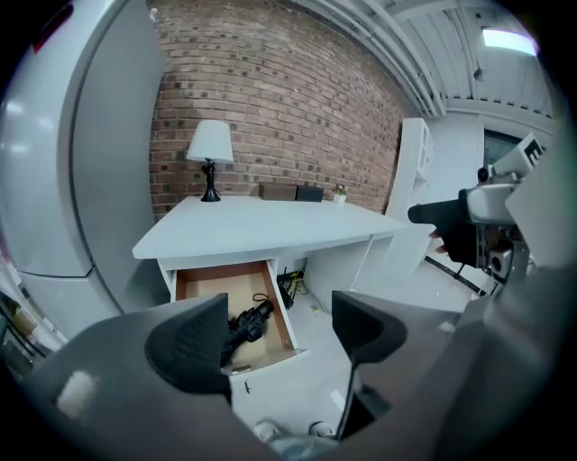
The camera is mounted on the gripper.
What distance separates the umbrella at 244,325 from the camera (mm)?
317
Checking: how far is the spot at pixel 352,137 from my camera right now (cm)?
98.3
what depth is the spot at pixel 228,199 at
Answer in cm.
67.1
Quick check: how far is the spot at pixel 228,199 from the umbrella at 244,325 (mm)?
579
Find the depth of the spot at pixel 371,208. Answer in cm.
148.3
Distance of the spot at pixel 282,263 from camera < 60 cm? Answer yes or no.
no
